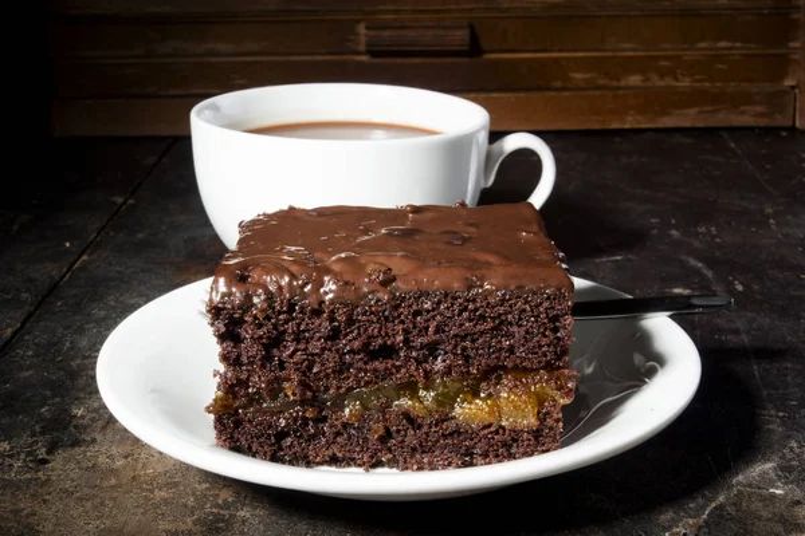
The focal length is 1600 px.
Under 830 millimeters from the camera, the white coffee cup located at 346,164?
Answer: Yes.
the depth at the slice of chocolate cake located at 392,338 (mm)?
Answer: 397 millimeters.
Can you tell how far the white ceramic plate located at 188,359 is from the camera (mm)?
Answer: 434 millimeters.
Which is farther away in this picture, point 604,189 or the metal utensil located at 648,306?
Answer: Point 604,189.
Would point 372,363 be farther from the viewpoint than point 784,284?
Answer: No.
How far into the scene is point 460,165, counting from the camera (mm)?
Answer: 508 millimeters.
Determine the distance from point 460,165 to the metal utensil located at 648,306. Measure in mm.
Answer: 94 millimeters.
